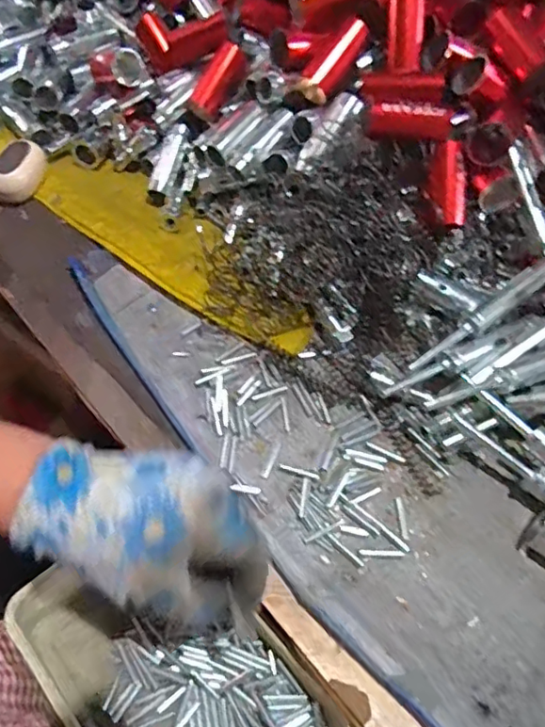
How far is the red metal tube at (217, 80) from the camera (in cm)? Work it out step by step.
Edge pixels: (238, 47), (197, 115)
Actual span ≈ 7.3 cm
Span in pixels = sqrt((238 - 197)^2 + (115 - 47)^2) = 79 px
Focal length ≈ 560 px
Depth = focal length * actual span / span in pixels = 560 * 7.3 / 79 = 51.7 cm
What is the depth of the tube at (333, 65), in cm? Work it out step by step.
Edge pixels: (365, 23), (304, 98)
Actual span ≈ 7.8 cm
Span in pixels = sqrt((365 - 304)^2 + (98 - 23)^2) = 97 px
Depth = focal length * actual span / span in pixels = 560 * 7.8 / 97 = 45.0 cm
